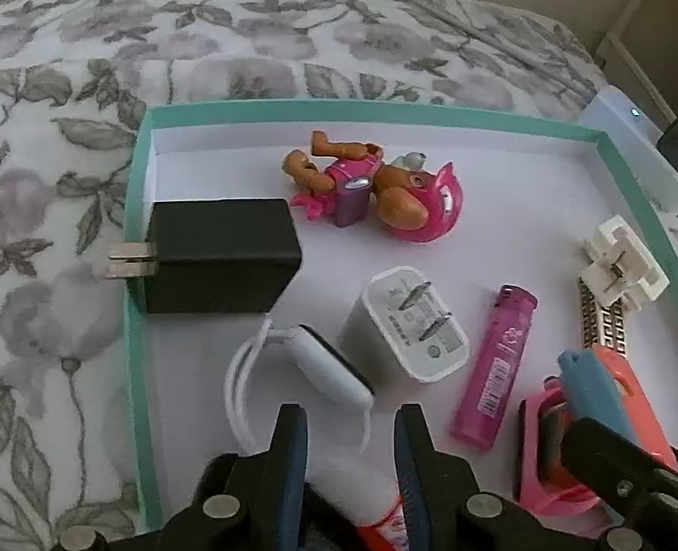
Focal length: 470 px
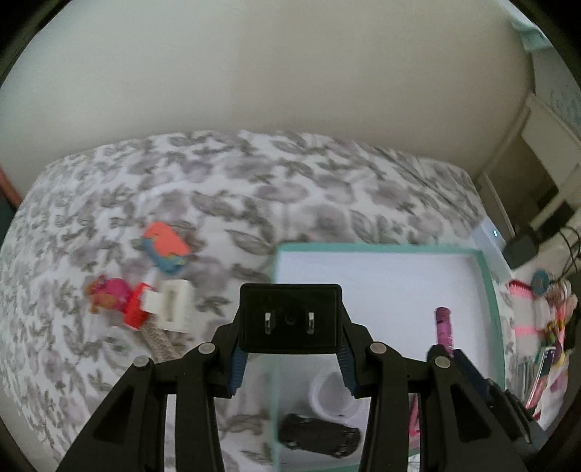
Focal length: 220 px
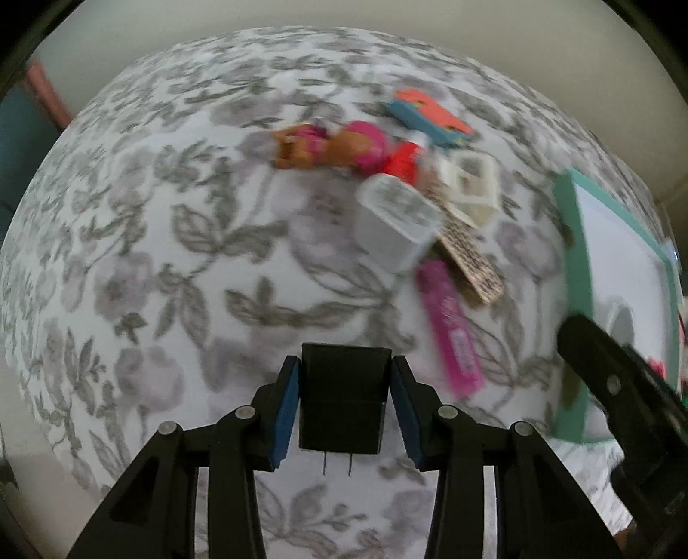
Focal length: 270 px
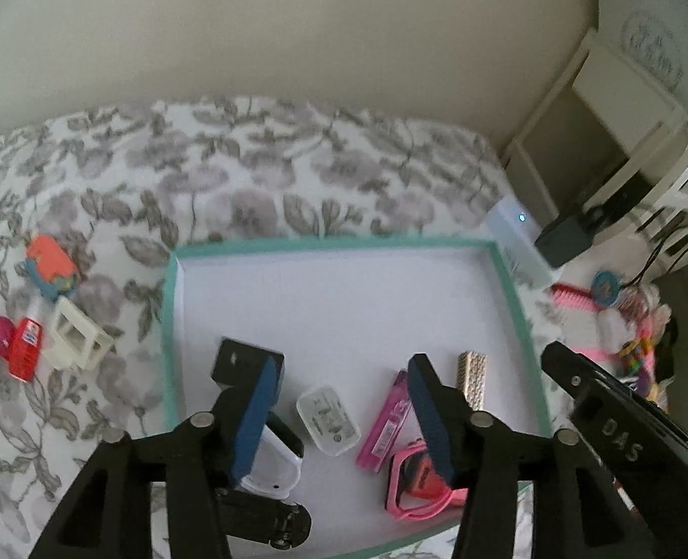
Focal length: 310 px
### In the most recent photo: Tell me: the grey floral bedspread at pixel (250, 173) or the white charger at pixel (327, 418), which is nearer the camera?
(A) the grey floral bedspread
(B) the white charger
(B) the white charger

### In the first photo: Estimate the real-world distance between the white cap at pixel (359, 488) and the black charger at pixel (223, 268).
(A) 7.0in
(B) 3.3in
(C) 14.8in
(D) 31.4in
(B) 3.3in

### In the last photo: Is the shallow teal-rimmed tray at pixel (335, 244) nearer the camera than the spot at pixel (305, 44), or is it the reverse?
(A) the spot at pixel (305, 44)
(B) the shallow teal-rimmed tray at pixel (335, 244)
(B) the shallow teal-rimmed tray at pixel (335, 244)

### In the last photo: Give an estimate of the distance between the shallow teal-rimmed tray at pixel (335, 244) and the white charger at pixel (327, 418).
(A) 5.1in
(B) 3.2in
(A) 5.1in

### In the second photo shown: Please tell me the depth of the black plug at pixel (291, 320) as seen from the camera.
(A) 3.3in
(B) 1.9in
(A) 3.3in

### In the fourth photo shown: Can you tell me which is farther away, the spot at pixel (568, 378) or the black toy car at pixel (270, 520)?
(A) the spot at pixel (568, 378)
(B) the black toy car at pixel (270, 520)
(B) the black toy car at pixel (270, 520)

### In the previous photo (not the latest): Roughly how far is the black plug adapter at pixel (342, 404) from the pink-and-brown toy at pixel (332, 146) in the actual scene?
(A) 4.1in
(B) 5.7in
(B) 5.7in

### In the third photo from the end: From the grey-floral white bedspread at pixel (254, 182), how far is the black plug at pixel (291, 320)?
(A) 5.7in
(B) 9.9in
(B) 9.9in

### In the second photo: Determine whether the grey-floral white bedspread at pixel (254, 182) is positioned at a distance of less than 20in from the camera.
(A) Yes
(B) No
(A) Yes

